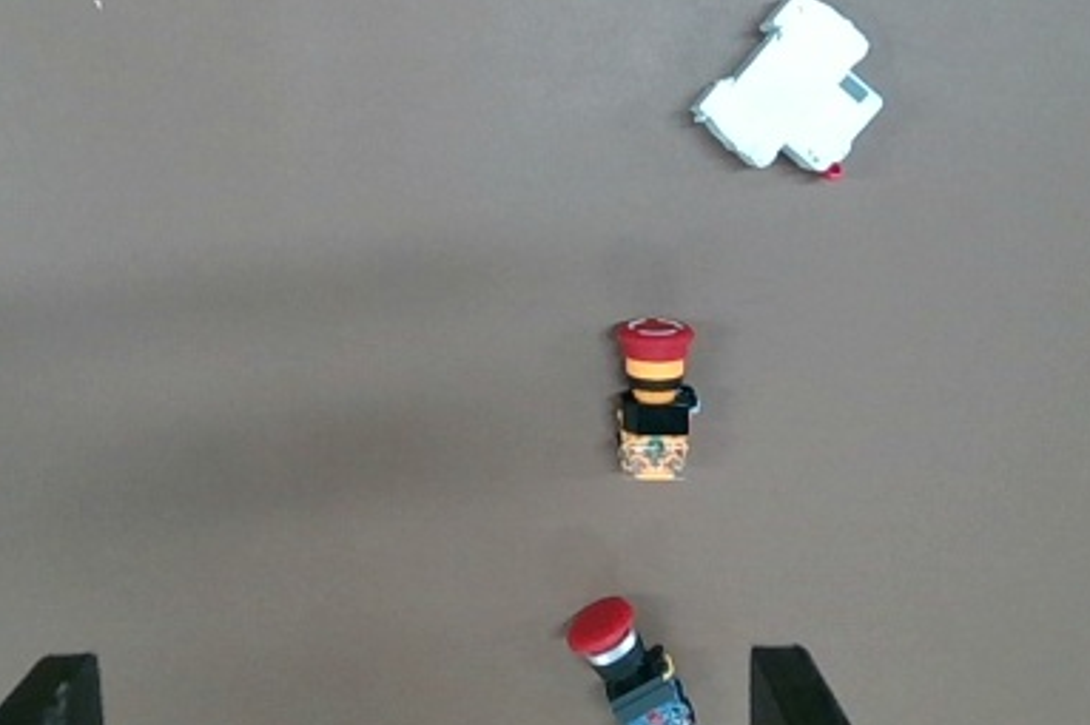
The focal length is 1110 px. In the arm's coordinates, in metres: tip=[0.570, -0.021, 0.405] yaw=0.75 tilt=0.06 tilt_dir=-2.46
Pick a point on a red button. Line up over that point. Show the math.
Red button: at (596, 632)
Spot straight below the gripper: (517, 295)
Gap right in the picture ≈ 0.039 m
Gap up in the picture ≈ -0.172 m
Picture right, in the arm's axes = (cos(yaw), sin(yaw)) = (cos(0.75), sin(0.75)) = (0.732, 0.682)
Picture up, in the arm's axes = (-sin(yaw), cos(yaw)) = (-0.682, 0.732)
Move = gap right × picture right + gap up × picture up = 0.039 × (0.732, 0.682) + (-0.172) × (-0.682, 0.732) = (0.146, -0.099) m
Target = tip + move = (0.570, -0.021) + (0.146, -0.099) = (0.716, -0.120) m
Length of the move = √(0.146² + (-0.099)²) = 0.176 m
Lined up before moving (within 0.02 m)? 0.176 ≥ 0.02, so no
